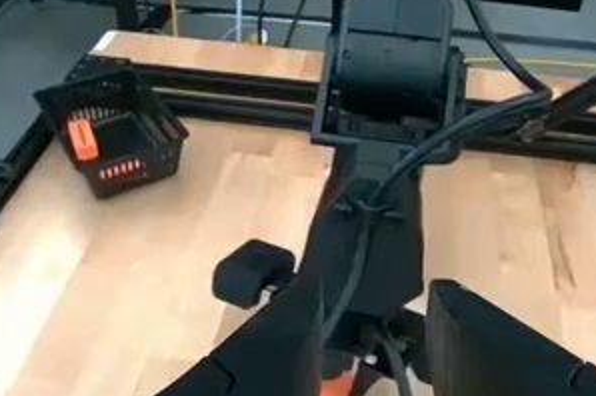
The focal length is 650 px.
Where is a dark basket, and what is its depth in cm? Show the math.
Location: (109, 139)
Opposite edges: (70, 157), (158, 98)
Size in the image = sqrt((158 - 70)^2 + (157 - 98)^2) = 106 px
Physical size ≈ 11.5 cm
Depth = focal length * physical size / size in the image = 650 * 11.5 / 106 = 70.5 cm
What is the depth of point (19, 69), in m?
2.437
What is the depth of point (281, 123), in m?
0.750
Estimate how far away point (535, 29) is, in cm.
286.2
